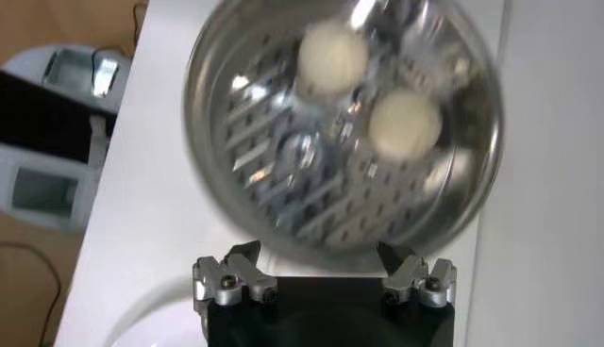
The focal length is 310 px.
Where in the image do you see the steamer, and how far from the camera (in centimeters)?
[284,180], 34.2 centimeters

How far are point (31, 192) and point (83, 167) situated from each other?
16.7 cm

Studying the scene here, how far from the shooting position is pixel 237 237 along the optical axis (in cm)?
46.7

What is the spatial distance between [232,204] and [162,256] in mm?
207

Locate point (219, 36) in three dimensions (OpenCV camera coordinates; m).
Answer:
(-0.081, -0.133, 0.293)

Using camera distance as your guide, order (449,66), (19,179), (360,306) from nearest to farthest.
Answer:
(360,306), (449,66), (19,179)

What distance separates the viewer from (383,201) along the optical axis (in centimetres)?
35.4

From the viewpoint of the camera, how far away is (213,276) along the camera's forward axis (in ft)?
0.51

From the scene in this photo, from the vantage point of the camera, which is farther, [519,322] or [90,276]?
[519,322]

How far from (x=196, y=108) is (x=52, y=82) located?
1022mm

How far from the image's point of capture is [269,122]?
1.137ft

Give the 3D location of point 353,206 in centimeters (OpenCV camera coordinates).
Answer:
(5.3, 3.2, 34.9)

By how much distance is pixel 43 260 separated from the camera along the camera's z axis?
111.0cm

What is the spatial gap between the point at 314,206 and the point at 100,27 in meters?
1.31

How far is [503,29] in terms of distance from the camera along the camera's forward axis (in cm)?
56.7

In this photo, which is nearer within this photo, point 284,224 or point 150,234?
point 284,224

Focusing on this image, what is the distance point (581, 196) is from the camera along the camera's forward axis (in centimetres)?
53.9

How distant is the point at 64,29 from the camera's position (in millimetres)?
1186
